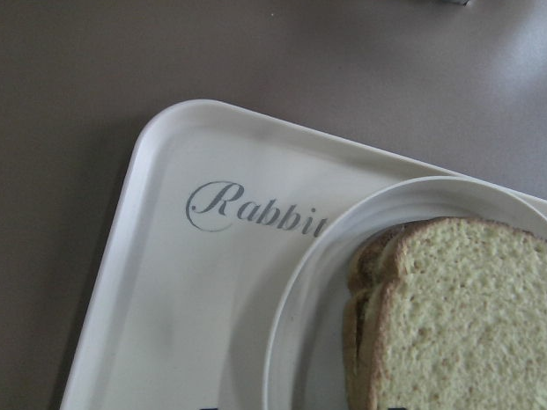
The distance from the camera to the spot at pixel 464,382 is 18.9 centimeters.
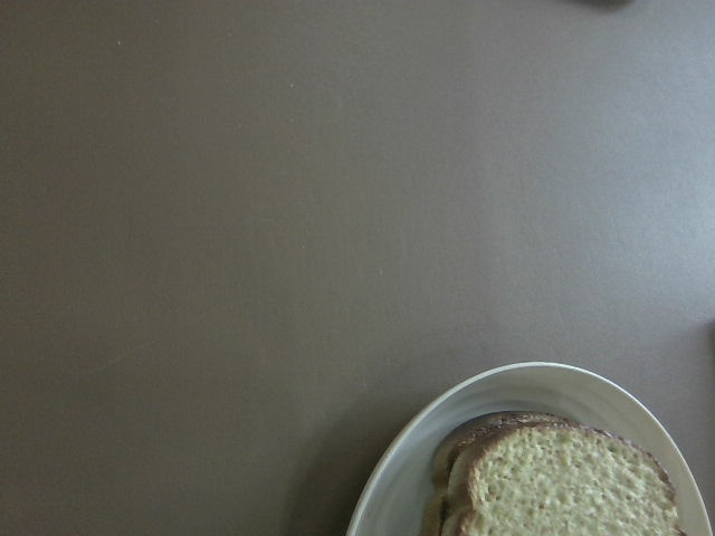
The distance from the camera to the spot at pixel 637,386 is 31.5 centimeters.
